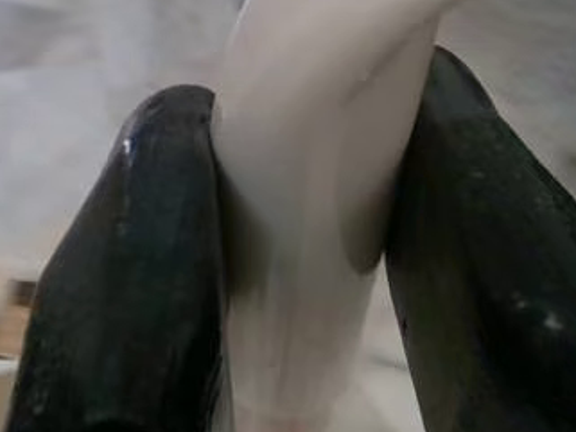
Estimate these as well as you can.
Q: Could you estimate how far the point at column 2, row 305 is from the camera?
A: Close to 90.9 cm.
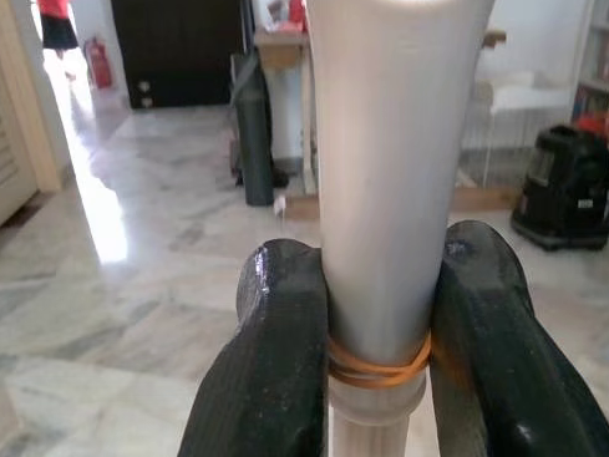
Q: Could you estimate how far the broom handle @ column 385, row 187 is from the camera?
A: Close to 7.1 cm.
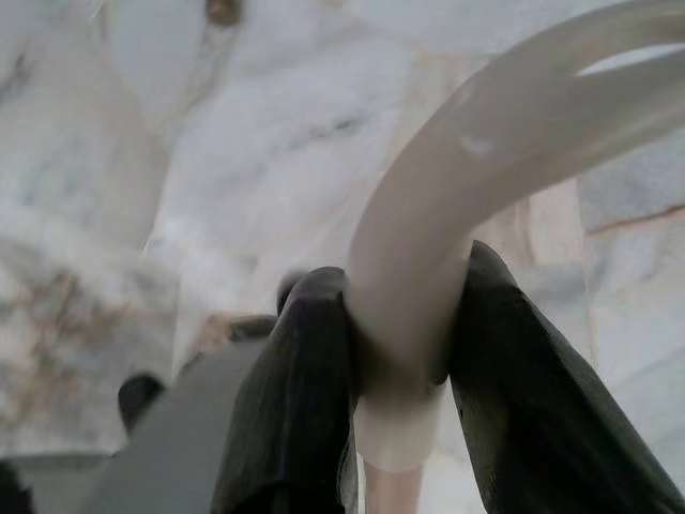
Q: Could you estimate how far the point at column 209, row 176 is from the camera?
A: Close to 63.4 cm.
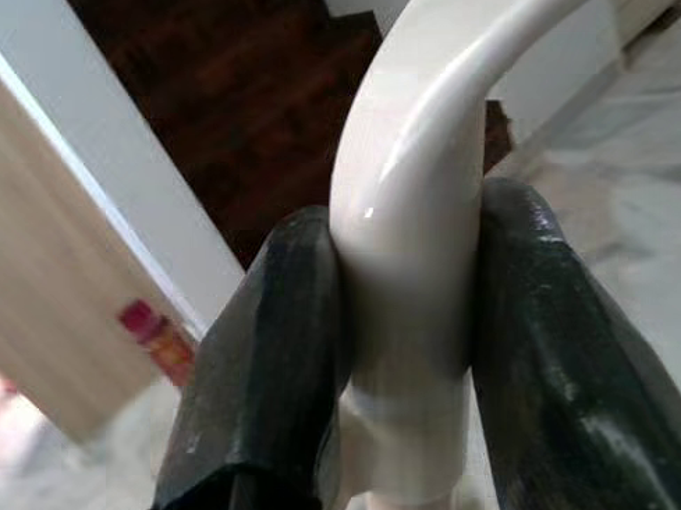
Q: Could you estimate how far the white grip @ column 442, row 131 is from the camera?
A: Close to 6.3 cm.
